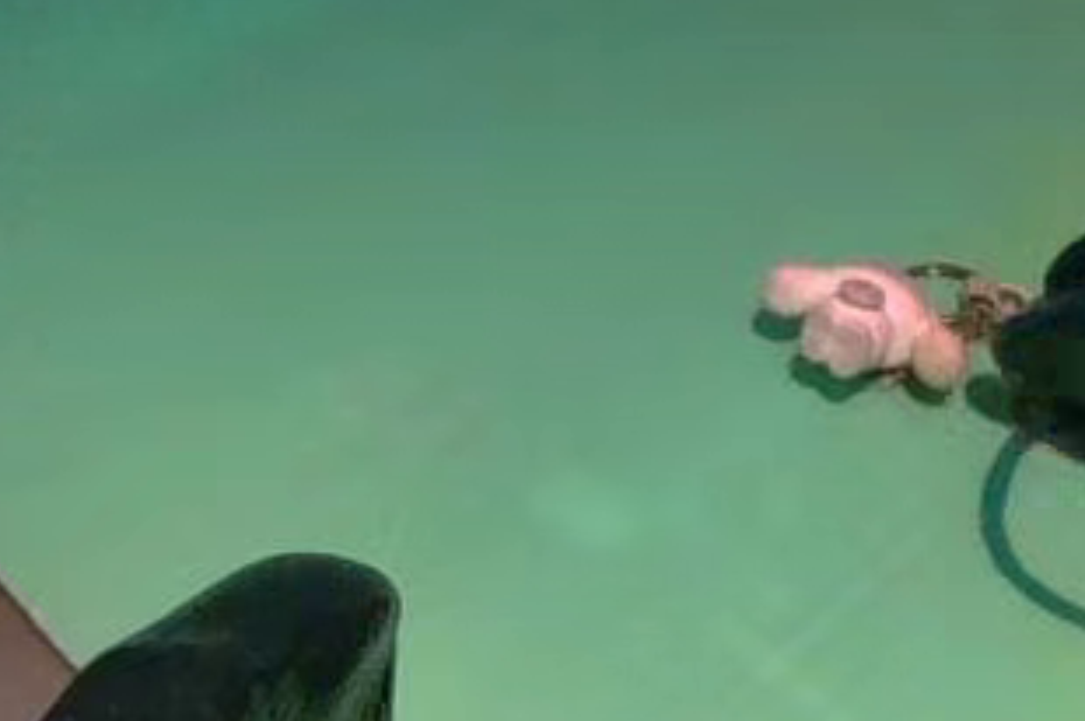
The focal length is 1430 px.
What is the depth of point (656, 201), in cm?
40.8
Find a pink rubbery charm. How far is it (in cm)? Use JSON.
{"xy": [866, 316], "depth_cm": 34.9}
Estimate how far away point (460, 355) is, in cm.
36.5
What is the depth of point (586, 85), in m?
0.442
